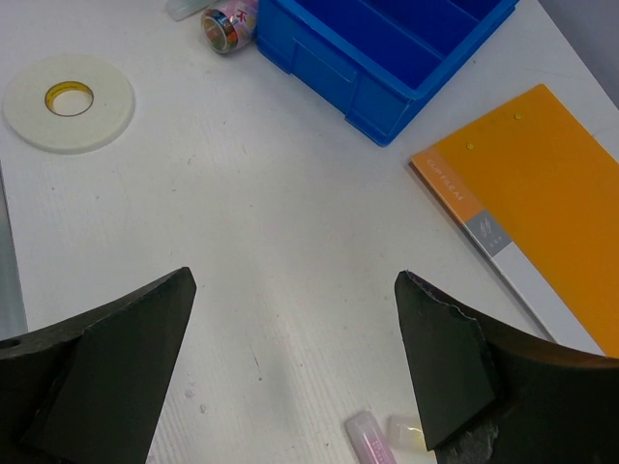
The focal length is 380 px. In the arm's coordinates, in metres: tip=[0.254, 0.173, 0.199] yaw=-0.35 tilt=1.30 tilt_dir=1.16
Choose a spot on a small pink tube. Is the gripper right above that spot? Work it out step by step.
Small pink tube: pixel (372, 449)
Spot straight below the gripper: (259, 343)
Gap right in the image: about 0.092 m
Gap up in the image: about -0.079 m
Image right, in the arm's axes = (cos(yaw), sin(yaw)) = (cos(-0.35), sin(-0.35)) = (0.939, -0.343)
Image up, in the arm's axes = (-sin(yaw), cos(yaw)) = (0.343, 0.939)
Move = gap right * image right + gap up * image up = 0.092 * (0.939, -0.343) + (-0.079) * (0.343, 0.939) = (0.059, -0.106) m
Target = tip + move = (0.254, 0.173) + (0.059, -0.106) = (0.313, 0.067) m
Distance to move = sqrt(0.059^2 + (-0.106)^2) = 0.121 m
Lined up (within 0.02 m)? 0.121 >= 0.02, so no
